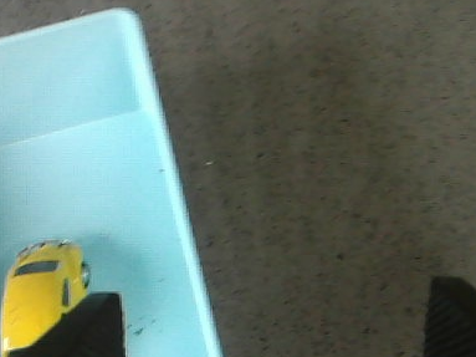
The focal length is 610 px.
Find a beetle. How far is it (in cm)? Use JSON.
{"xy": [40, 295], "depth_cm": 36.1}
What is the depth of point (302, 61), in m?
0.482
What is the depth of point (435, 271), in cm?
41.3
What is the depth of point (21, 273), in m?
0.370
